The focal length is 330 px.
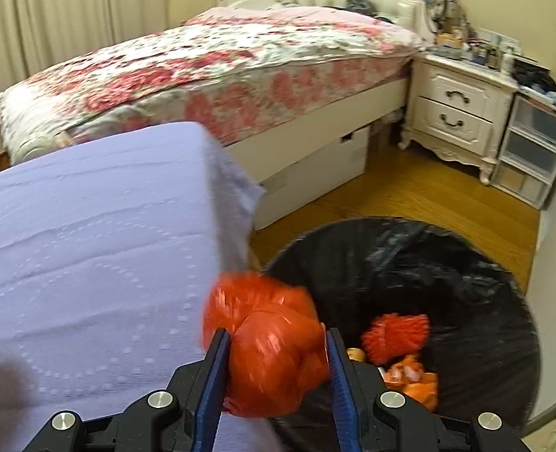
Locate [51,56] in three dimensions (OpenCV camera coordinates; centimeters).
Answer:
(-184.1, -145.7, 195.2)

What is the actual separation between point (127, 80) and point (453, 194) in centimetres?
138.9

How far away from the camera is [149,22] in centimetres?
250.7

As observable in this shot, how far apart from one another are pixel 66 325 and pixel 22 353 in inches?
1.51

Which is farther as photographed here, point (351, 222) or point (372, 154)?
point (372, 154)

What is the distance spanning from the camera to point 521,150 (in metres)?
1.26

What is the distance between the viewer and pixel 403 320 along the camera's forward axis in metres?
0.31

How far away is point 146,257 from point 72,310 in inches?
2.44

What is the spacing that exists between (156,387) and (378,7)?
2.17 metres

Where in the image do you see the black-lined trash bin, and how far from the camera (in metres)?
[463,287], 0.299 metres

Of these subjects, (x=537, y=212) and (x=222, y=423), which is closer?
(x=222, y=423)

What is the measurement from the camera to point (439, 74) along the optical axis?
4.362 ft

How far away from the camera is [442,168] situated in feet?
5.08

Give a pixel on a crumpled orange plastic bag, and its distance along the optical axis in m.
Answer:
[264,340], 0.103 m

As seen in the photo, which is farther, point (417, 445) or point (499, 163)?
point (499, 163)

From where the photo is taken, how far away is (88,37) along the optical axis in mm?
2137

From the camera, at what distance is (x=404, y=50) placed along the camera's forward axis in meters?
1.23

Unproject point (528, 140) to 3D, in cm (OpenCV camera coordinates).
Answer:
(120.1, -44.8, 120.7)

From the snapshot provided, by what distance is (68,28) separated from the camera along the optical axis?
1.95 metres
